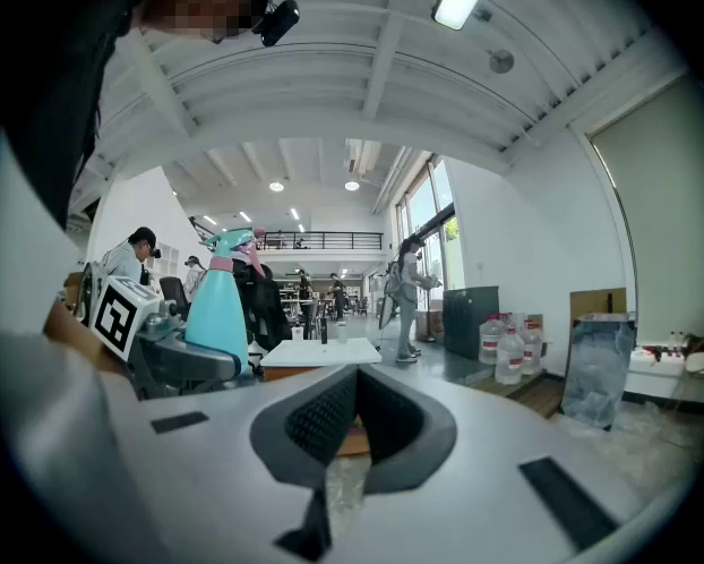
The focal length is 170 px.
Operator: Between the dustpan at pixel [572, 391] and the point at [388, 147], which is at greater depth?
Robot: Dustpan not visible.
Operator: How far is the point at [436, 324] located from the bottle at pixel [219, 310]? No need to be exact.
Robot: 11 ft.
Operator: What's the straight distance from the point at [245, 312] over to the point at [230, 202]? No need to be exact.
Robot: 23 ft.
